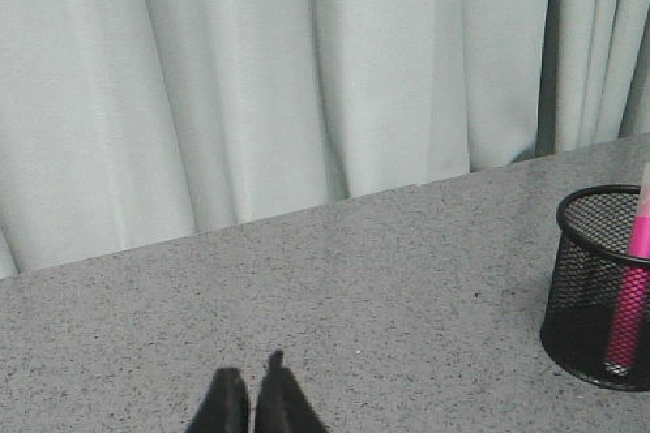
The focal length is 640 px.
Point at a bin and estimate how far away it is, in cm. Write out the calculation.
Pixel: (594, 322)
Opposite edges: (604, 185), (604, 386)
Apparent span = 386 - 185 = 201 px
Physical span ≈ 12.3 cm
Depth = focal length * physical span / apparent span = 640 * 12.3 / 201 = 39.2 cm
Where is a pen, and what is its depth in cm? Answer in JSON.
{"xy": [633, 271], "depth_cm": 34.7}
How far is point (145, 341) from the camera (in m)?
0.464
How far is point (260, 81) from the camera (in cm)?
53.8
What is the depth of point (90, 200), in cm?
55.0
